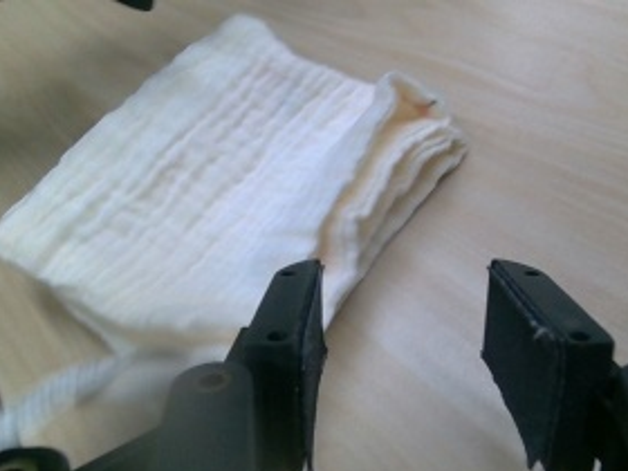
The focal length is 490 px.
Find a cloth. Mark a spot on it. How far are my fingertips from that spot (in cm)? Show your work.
Where the fingertips would meet: at (401, 297), depth ≈ 11.2 cm
Cloth: at (227, 189), depth ≈ 20.1 cm
Ahead = object depth − fingertip depth = 20.1 − 11.2 = 8.9 cm
Right of the fingertips ≈ -6.4 cm
Down from the fingertips ≈ -3.9 cm
Total distance = √(ahead² + right² + down²) = √(8.9² + (-6.4)² + (-3.9)²) = 11.6 cm
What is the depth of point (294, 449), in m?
0.074
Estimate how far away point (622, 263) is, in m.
0.150
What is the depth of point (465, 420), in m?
0.136
